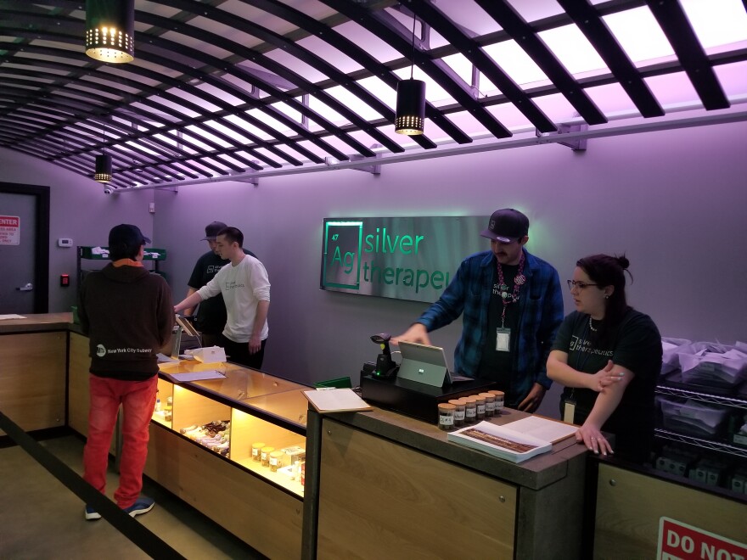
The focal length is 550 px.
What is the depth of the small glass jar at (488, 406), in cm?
230.5
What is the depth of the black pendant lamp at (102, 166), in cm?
651.6
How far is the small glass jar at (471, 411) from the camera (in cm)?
219.3
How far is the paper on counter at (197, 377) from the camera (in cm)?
370.3
